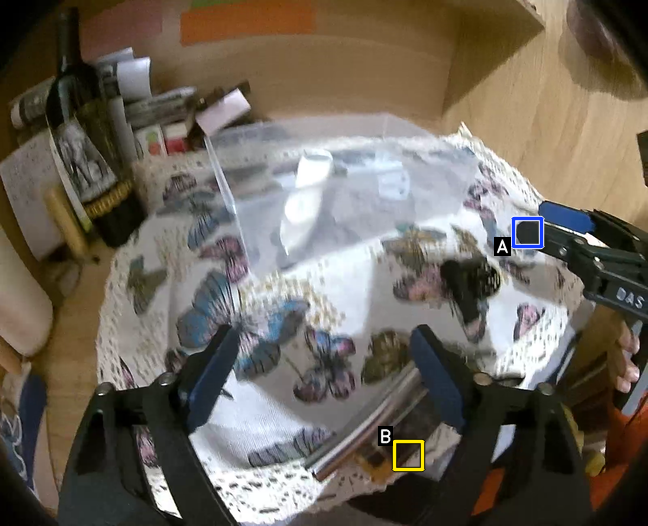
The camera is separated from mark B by 105 mm.
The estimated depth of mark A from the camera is 124 mm.
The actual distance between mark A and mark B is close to 158 mm.
